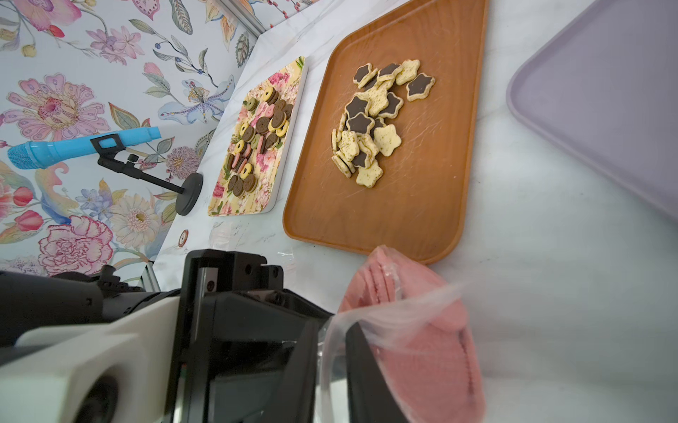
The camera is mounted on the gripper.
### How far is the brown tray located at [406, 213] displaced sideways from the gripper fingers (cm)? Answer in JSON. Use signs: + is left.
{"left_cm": -6.9}

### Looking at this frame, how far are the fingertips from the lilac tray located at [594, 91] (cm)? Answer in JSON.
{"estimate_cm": 22.9}

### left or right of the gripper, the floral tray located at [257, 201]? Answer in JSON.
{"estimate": "left"}

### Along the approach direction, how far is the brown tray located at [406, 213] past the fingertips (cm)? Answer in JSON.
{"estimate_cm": 13.4}

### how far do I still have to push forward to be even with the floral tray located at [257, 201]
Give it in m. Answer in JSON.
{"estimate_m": 0.296}

